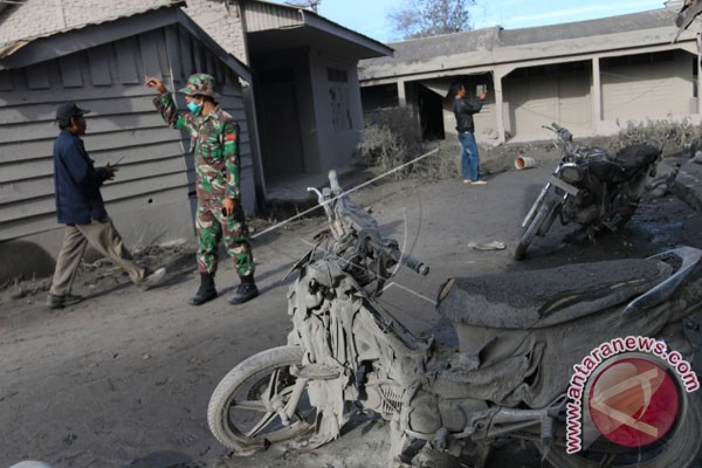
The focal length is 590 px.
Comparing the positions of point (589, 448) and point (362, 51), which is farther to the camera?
point (362, 51)

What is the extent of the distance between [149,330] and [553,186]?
408cm

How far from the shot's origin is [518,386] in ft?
8.02

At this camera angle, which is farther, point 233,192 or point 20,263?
point 20,263

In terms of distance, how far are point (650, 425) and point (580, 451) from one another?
33 centimetres

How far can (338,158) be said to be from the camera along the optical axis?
15945 mm

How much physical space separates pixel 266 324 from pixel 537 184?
7896 millimetres

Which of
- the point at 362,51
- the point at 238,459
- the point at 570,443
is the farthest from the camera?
the point at 362,51

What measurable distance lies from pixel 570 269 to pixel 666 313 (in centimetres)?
44

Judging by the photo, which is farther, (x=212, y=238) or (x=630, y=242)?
(x=630, y=242)

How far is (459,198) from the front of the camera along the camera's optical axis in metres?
10.7

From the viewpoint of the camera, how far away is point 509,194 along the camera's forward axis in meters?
10.5

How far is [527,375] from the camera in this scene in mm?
2436

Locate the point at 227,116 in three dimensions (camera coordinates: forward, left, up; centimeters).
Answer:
(522, 109, 103)

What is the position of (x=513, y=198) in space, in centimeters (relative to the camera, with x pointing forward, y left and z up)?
(1011, -277, 61)

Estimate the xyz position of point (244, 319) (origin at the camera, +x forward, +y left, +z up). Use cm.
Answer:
(511, 92, -73)

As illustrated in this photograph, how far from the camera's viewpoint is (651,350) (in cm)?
232

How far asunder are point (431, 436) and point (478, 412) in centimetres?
22

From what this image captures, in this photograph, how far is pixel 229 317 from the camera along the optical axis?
5.20 meters

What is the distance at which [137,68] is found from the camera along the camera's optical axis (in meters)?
8.27

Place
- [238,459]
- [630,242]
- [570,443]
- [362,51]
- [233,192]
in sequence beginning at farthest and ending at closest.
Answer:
[362,51], [630,242], [233,192], [238,459], [570,443]

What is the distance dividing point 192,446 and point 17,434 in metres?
1.12

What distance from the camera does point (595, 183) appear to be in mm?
6094
